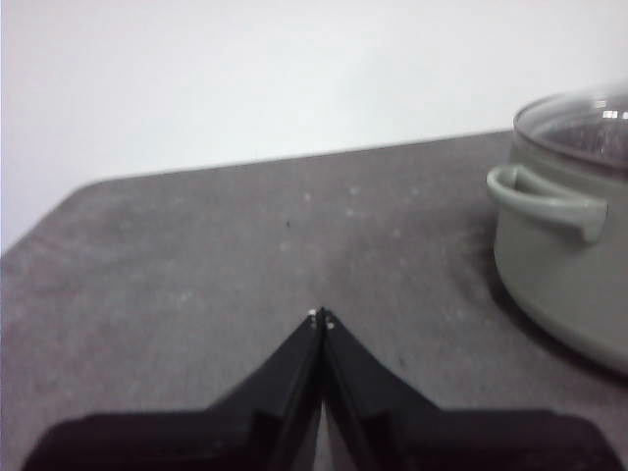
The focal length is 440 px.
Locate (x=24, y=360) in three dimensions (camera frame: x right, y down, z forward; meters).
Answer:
(-0.235, 0.099, 0.353)

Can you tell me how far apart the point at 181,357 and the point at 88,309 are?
0.424 ft

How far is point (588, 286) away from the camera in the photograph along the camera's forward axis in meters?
0.257

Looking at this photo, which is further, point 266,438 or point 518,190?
point 518,190

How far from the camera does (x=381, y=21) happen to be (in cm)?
70.7

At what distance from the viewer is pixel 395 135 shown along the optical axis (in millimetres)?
794

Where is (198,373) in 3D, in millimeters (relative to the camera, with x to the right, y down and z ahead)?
(-88, 99, 321)

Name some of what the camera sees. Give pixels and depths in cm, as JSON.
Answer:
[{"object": "pot", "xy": [569, 255], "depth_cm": 26.1}]

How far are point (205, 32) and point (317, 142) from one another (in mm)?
244

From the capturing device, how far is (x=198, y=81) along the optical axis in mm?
711

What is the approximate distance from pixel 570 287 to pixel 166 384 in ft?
0.892

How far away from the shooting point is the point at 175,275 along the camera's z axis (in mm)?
448

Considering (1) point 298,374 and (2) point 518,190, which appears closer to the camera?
(1) point 298,374

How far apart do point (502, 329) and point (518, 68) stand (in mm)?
601

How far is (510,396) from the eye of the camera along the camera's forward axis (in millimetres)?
277

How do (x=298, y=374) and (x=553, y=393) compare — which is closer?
(x=298, y=374)

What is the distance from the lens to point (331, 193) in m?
0.608

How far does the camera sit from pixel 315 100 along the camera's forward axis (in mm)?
747
